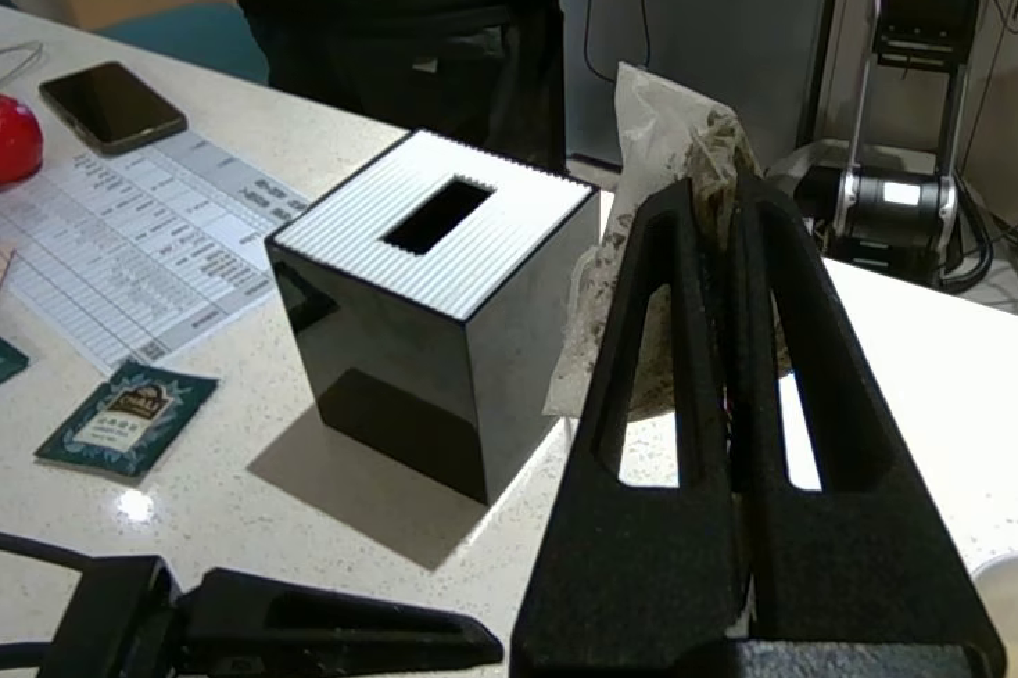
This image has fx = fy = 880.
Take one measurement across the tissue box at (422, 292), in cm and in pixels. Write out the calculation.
True size ≈ 19.5 cm
Edges: (371, 445), (471, 147)
Size in the image = √((471 − 371)² + (445 − 147)²) = 314 px
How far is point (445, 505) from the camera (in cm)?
53.0
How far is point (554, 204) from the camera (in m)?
0.501
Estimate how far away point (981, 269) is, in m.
1.550
